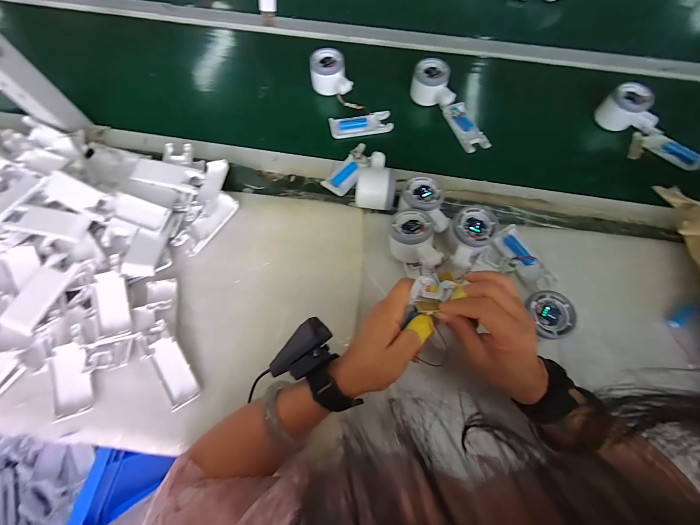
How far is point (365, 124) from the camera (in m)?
0.515
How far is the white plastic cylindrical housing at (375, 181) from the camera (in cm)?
45.1
